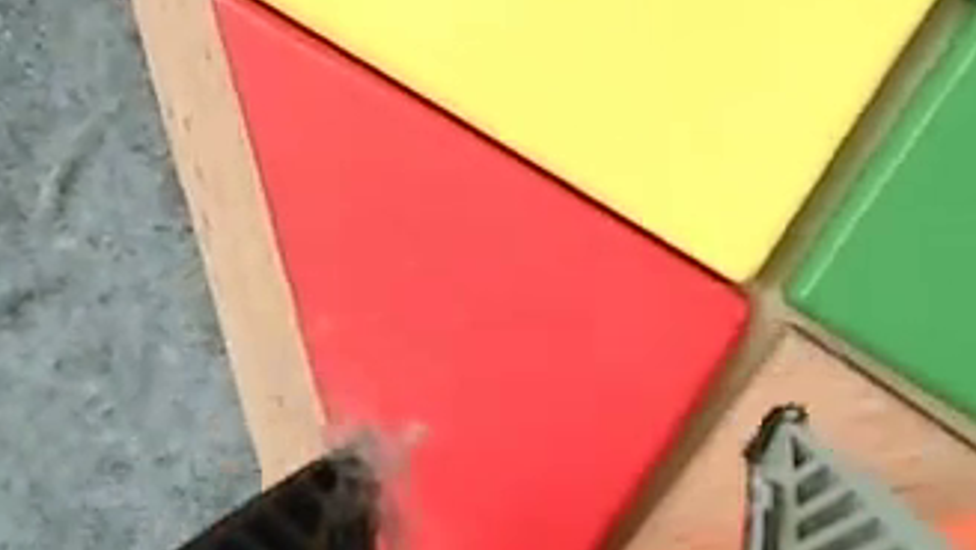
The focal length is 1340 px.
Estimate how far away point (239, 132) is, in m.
0.149
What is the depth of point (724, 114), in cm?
13.9
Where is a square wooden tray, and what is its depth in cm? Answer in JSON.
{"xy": [171, 49], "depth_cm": 15.0}
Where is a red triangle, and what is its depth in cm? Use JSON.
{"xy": [483, 316], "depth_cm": 14.7}
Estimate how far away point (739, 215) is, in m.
0.140
